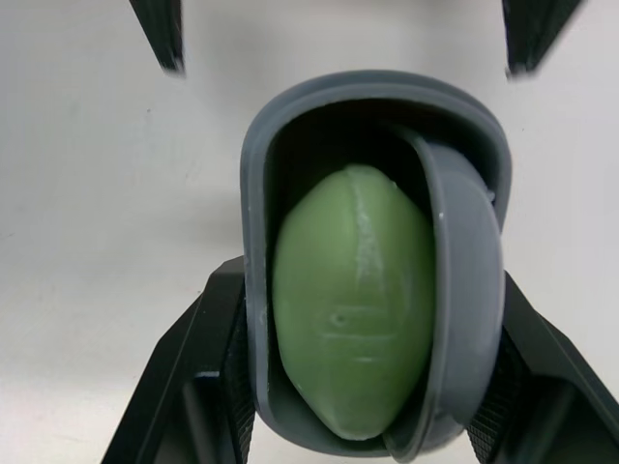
From the camera, how far is the green soap at [353, 301]?
5 cm
Camera-to-lid at [464, 291] range?
5 cm
From where this photo was taken, how far away is the surface at [317, 267]?
6 cm
4.5 cm — is the surface at [291, 421] closer than that to the camera? Answer yes or no.
no
Give me the range from the camera to the surface at [314, 402].
6 cm
In this picture, how far from the camera is the surface at [399, 436]?
6 cm
